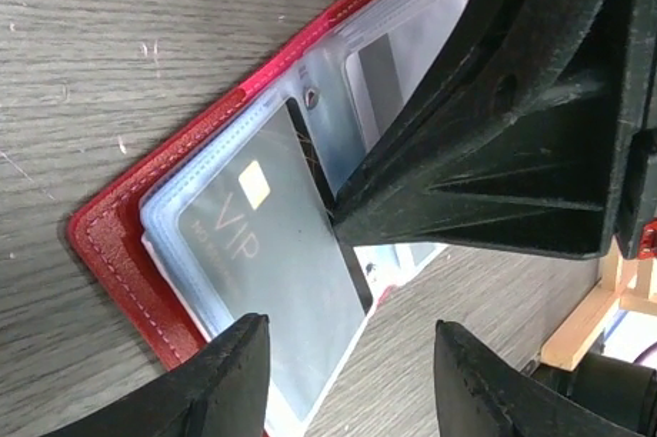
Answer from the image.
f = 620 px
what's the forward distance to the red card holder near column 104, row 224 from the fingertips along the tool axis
0.4 in
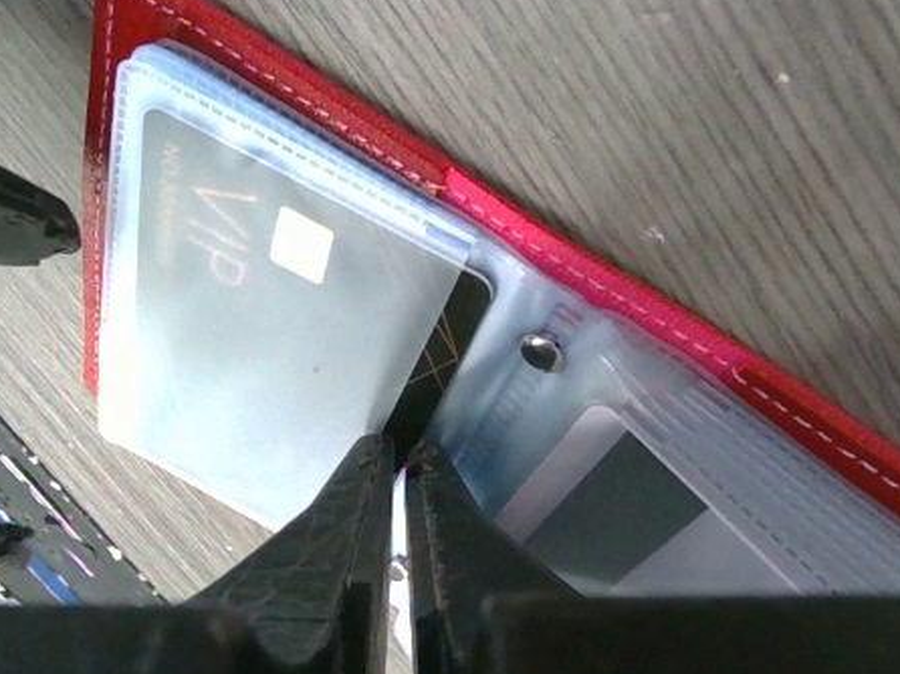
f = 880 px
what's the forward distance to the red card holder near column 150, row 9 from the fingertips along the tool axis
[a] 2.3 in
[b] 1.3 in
[b]
